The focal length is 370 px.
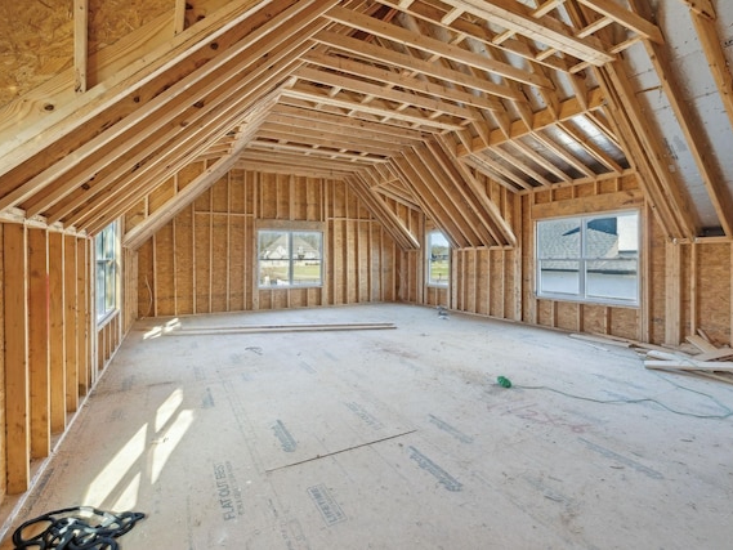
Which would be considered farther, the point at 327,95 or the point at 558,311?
the point at 558,311

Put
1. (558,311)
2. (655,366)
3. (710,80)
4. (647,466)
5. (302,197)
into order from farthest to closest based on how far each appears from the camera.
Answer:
(302,197), (558,311), (655,366), (710,80), (647,466)

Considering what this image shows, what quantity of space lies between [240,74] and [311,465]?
307 cm

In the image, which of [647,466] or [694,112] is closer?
[647,466]

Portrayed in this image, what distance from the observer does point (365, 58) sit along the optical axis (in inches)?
195

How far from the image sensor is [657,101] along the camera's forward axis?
4512 mm

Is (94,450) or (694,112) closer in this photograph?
(94,450)

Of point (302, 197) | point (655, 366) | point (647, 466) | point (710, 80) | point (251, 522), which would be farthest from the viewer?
point (302, 197)

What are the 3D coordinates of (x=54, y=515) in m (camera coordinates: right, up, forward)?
(-1.73, -1.34, 2.03)

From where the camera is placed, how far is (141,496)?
2213 millimetres

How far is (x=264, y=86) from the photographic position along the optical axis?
154 inches

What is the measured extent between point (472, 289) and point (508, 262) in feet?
4.17

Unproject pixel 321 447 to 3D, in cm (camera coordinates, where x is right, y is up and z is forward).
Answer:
(-34, -130, 281)

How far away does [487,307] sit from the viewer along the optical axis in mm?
9213

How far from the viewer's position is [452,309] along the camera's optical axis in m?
10.3

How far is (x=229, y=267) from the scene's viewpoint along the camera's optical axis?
979cm

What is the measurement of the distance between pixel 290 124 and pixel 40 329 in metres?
4.98

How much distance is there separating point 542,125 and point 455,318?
466 centimetres

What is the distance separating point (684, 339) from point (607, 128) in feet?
11.1

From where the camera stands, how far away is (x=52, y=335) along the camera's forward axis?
9.86 feet

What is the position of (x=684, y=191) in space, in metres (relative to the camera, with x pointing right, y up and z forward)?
(4.43, 1.17, 5.32)

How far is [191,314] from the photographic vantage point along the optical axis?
9.13 meters

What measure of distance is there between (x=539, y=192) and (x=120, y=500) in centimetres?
830
